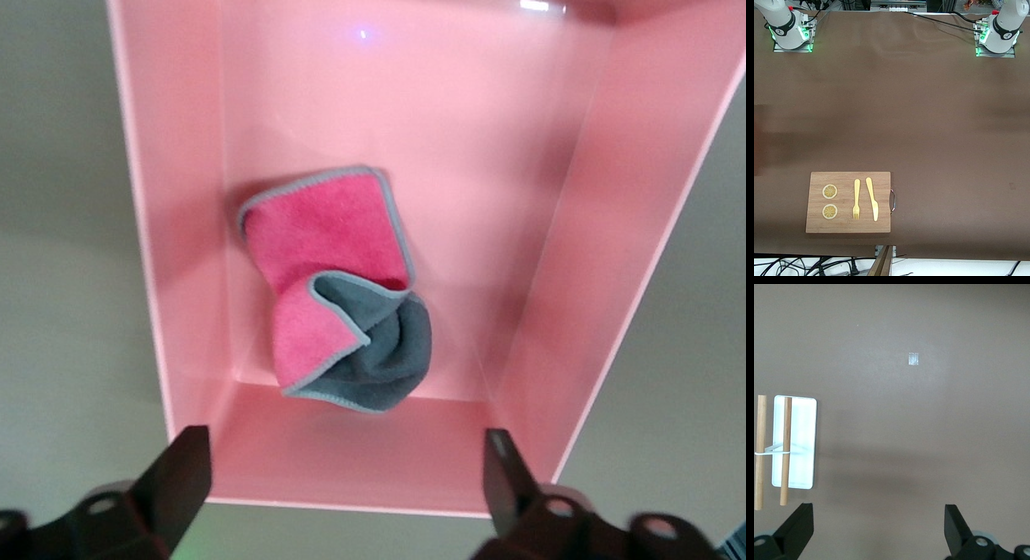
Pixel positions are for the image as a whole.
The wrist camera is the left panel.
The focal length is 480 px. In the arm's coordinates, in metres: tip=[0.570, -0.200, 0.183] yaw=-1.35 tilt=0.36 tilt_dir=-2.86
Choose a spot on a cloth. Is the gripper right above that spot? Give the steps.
Cloth: pixel (338, 321)
Spot straight below the gripper: (357, 246)
Error right in the picture ≈ -0.013 m
Error up in the picture ≈ -0.048 m
Picture right, in the arm's axes = (cos(yaw), sin(yaw)) = (cos(-1.35), sin(-1.35)) = (0.219, -0.976)
Picture up, in the arm's axes = (-sin(yaw), cos(yaw)) = (0.976, 0.219)
Move = error right × picture right + error up × picture up = -0.013 × (0.219, -0.976) + (-0.048) × (0.976, 0.219) = (-0.050, 0.002) m
Goal = tip + move = (0.570, -0.200) + (-0.050, 0.002) = (0.520, -0.198) m
Distance to move = √((-0.050)² + 0.002²) = 0.050 m
Lined up (within 0.02 m)? 0.050 ≥ 0.02, so no
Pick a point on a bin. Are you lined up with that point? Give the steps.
Bin: pixel (172, 216)
Spot straight below the gripper: (357, 246)
Error right in the picture ≈ -0.091 m
Error up in the picture ≈ 0.042 m
Picture right, in the arm's axes = (cos(yaw), sin(yaw)) = (cos(-1.35), sin(-1.35)) = (0.219, -0.976)
Picture up, in the arm's axes = (-sin(yaw), cos(yaw)) = (0.976, 0.219)
Move = error right × picture right + error up × picture up = -0.091 × (0.219, -0.976) + 0.042 × (0.976, 0.219) = (0.021, 0.098) m
Goal = tip + move = (0.570, -0.200) + (0.021, 0.098) = (0.591, -0.102) m
Distance to move = √(0.021² + 0.098²) = 0.100 m
Lined up (within 0.02 m)? 0.100 ≥ 0.02, so no
